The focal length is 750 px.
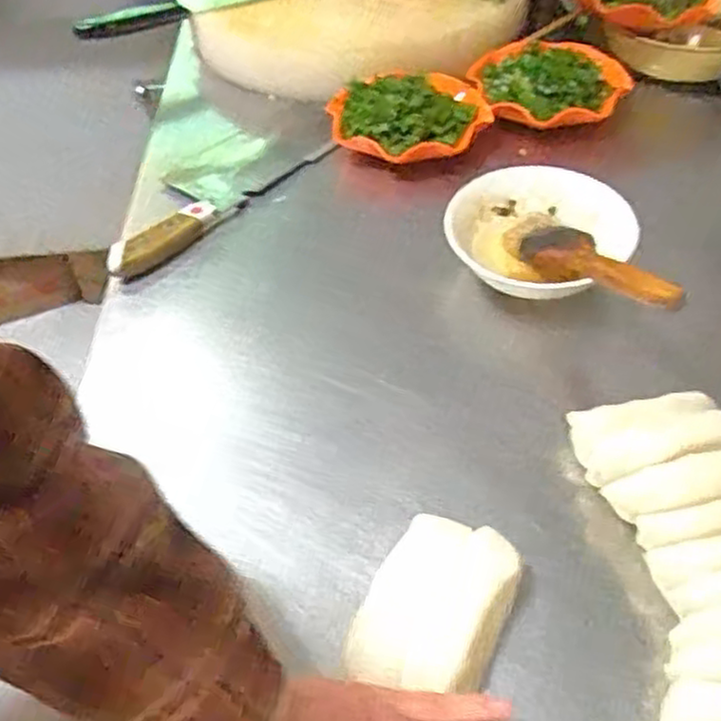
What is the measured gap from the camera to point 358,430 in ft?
1.727

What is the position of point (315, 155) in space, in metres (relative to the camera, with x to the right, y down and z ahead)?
(-0.045, -0.207, 0.751)

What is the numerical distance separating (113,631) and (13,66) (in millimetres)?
1367

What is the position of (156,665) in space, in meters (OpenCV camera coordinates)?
(-0.084, 0.125, 0.307)

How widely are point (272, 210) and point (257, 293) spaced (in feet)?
0.337

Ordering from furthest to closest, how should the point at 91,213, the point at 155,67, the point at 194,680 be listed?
the point at 91,213 > the point at 155,67 > the point at 194,680

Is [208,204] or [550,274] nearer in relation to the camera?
[550,274]

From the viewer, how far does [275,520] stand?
0.476m

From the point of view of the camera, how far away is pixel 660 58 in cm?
78.1

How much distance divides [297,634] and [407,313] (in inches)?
10.93

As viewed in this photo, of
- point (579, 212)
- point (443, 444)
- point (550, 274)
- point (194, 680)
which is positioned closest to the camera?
point (194, 680)

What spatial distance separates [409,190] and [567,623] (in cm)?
42.2

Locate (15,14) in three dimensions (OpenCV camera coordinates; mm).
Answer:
(-615, -617, 1302)

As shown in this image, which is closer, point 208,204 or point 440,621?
point 440,621

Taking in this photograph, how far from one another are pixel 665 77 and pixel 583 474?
1.687 ft

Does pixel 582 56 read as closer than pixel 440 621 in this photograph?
No

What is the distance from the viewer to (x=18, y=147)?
4.797 ft

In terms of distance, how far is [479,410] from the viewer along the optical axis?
0.532 meters

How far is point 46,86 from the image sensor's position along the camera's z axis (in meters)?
1.376

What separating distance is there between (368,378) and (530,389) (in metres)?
0.117

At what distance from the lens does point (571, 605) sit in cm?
44.2

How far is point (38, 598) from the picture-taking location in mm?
285

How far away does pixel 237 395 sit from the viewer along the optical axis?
554 mm
